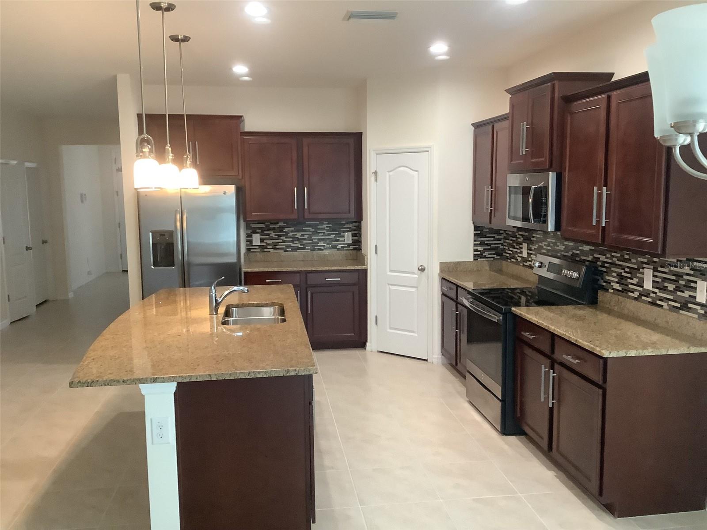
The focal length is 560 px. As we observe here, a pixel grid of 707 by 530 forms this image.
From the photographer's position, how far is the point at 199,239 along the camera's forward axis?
5121 millimetres

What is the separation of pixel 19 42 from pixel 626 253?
13.9 feet

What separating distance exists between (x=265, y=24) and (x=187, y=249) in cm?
230

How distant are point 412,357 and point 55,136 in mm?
6067

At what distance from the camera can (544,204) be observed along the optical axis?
356 cm

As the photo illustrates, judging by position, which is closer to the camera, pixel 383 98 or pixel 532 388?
pixel 532 388

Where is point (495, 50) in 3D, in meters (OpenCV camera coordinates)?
(1.10, -1.67, 4.34)

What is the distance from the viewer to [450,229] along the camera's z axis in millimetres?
5078

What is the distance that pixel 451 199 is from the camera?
199 inches

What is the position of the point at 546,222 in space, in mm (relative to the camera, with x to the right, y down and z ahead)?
(1226, -270, 3543)

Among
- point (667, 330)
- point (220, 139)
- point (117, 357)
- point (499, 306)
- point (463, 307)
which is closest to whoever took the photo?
point (117, 357)

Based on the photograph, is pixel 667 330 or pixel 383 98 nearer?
pixel 667 330

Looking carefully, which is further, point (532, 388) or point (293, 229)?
point (293, 229)

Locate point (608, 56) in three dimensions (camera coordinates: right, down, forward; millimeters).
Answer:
(1606, -1311, 3516)

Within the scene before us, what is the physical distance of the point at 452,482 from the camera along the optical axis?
3.08m

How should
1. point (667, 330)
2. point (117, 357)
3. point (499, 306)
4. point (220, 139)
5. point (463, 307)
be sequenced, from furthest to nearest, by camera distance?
point (220, 139) > point (463, 307) > point (499, 306) > point (667, 330) > point (117, 357)

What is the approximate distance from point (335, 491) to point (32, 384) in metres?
3.13

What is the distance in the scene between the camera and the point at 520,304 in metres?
3.60

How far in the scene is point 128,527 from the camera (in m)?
2.70

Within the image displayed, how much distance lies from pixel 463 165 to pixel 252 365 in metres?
3.36

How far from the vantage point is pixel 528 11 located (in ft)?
11.0

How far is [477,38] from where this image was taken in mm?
3977

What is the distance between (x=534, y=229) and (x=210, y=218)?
2.90 metres
